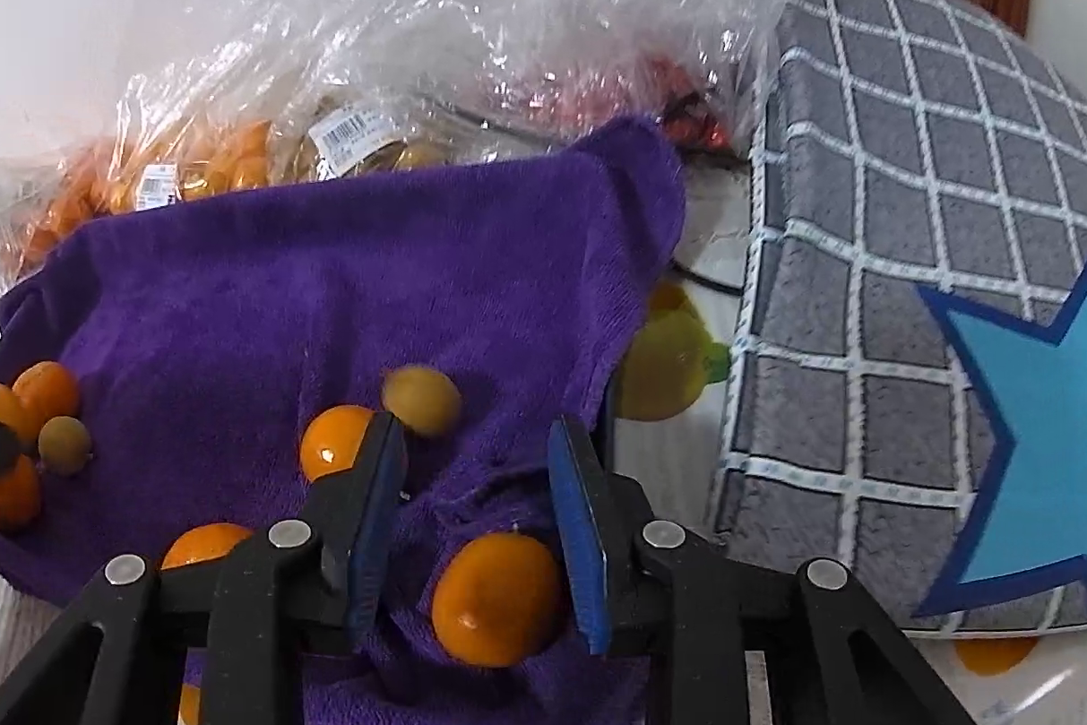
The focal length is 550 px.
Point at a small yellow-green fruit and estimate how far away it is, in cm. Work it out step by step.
Position in the image: (421, 400)
Opposite edges: (390, 372), (453, 425)
Size in the image = √((453 - 390)² + (425 - 372)²) = 82 px
Real size ≈ 2.7 cm
Depth = focal length × real size / size in the image = 550 × 2.7 / 82 = 18.1 cm
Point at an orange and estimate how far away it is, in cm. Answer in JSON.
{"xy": [335, 443], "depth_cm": 15.6}
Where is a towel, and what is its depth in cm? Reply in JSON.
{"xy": [321, 306], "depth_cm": 23.6}
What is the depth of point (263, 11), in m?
0.318
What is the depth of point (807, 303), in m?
0.158
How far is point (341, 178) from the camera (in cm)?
25.2
